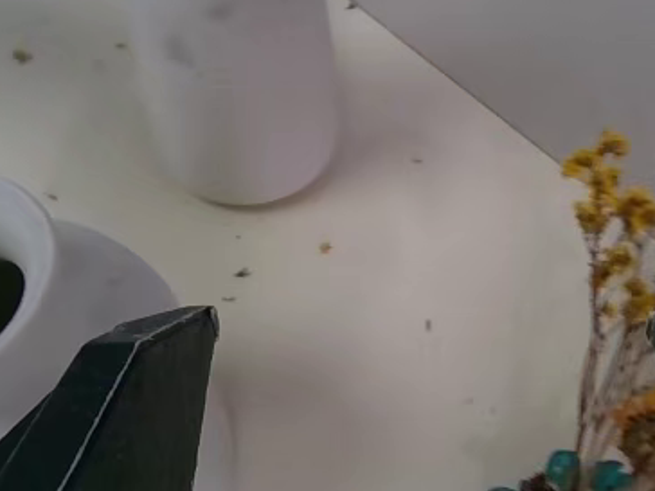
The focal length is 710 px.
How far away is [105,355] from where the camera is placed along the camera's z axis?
0.077 meters

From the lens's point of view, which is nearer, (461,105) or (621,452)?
(621,452)

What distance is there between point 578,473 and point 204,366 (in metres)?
0.188

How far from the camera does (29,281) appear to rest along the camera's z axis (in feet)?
0.461

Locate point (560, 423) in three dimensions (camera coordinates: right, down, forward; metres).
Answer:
(0.091, 0.069, 0.268)

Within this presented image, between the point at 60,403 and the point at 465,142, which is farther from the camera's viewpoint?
the point at 465,142

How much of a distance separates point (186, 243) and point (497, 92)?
0.170 m

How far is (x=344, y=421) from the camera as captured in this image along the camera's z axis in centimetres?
27.0

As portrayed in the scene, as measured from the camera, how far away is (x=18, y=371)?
0.135 metres

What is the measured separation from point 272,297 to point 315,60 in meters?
0.098

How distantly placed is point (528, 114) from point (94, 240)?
24.4 cm

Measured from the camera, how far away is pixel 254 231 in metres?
0.315

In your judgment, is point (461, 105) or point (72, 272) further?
point (461, 105)

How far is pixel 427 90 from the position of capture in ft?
1.206

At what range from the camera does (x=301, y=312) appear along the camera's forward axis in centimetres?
29.5

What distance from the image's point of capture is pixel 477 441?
0.870 ft

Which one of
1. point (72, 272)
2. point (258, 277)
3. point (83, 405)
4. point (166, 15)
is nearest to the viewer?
point (83, 405)

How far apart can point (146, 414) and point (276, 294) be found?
222 millimetres

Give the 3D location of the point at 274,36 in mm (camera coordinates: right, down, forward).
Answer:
(-18, -72, 247)

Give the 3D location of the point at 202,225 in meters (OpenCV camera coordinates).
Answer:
(-0.054, -0.009, 0.316)

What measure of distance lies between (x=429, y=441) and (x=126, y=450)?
21.0cm

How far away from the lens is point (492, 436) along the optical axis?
267 millimetres

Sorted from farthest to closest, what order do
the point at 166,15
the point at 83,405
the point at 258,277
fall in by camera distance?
the point at 258,277 > the point at 166,15 > the point at 83,405
